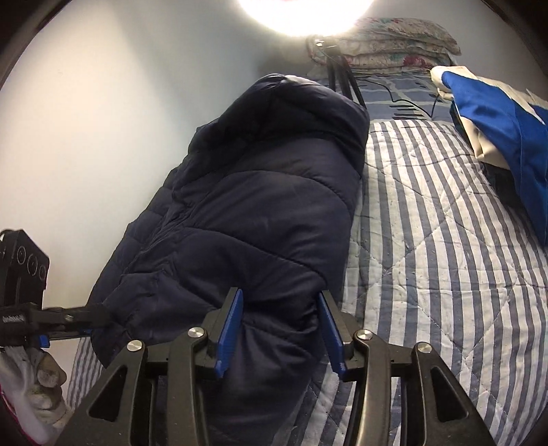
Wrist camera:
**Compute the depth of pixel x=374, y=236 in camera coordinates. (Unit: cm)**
Roughly 16.0 centimetres from the viewpoint.

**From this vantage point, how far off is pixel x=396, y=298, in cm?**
Roughly 12.3 centimetres from the viewpoint.

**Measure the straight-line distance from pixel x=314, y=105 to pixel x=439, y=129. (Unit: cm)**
Roughly 23.8 centimetres.

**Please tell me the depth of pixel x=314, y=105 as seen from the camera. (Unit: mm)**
156 millimetres from the camera.

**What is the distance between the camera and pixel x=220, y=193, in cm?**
16.1 centimetres.

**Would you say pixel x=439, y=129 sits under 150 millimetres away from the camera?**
Nope.

